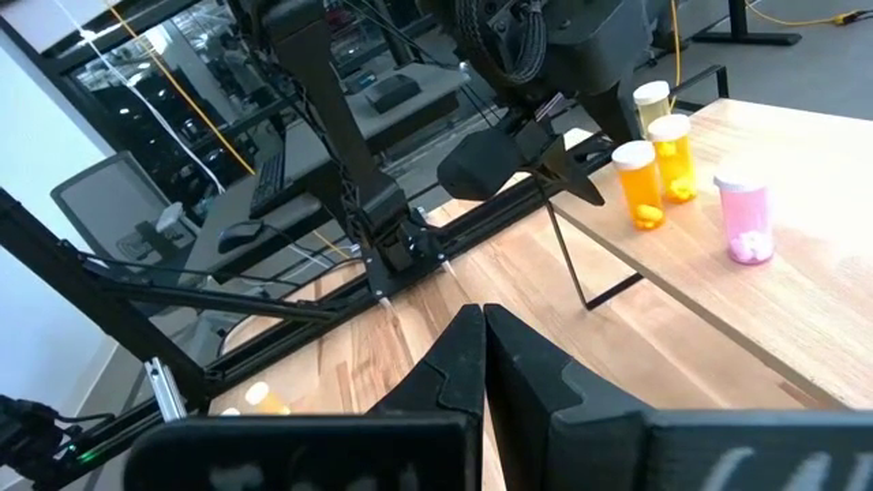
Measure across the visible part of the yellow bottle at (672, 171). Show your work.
Actual size ≈ 6.3 cm
Opposite edges: (667, 116), (676, 202)
Size in the image = √((676 - 667)² + (202 - 116)²) = 86 px
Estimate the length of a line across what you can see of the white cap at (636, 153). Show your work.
Actual size ≈ 2.7 cm
Opposite edges: (613, 162), (653, 148)
Size in the image = √((653 - 613)² + (162 - 148)²) = 42 px
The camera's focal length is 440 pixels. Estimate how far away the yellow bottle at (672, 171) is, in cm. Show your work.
Distance = focal length × actual size / size in the image = 440 × 6.3 / 86 = 32.2 cm
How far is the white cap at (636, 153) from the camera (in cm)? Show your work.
Distance = focal length × actual size / size in the image = 440 × 2.7 / 42 = 28.3 cm
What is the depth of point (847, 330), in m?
0.209
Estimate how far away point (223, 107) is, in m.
3.275
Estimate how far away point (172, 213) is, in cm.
225.5
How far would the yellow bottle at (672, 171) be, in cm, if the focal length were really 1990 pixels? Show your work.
Distance = focal length × actual size / size in the image = 1990 × 6.3 / 86 = 145.8 cm
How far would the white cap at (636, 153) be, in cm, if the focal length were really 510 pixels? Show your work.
Distance = focal length × actual size / size in the image = 510 × 2.7 / 42 = 32.8 cm
